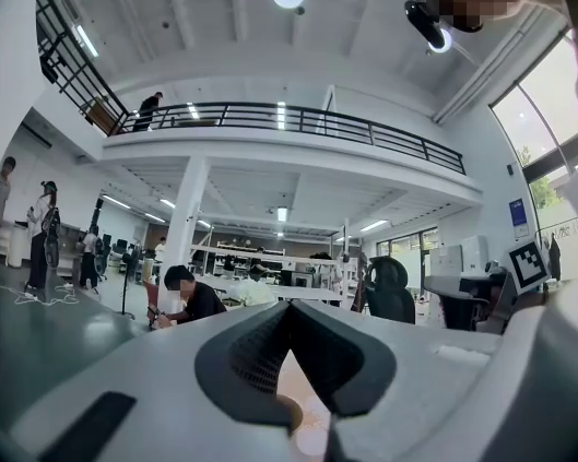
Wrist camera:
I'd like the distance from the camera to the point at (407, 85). approx. 2.75 m
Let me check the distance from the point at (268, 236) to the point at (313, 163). approx. 4.54 m
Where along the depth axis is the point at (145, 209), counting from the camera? approx. 4.82 m
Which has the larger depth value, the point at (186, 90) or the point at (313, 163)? the point at (186, 90)
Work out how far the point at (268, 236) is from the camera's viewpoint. approx. 6.30 m
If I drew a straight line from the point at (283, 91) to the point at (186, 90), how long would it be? approx. 3.42 m
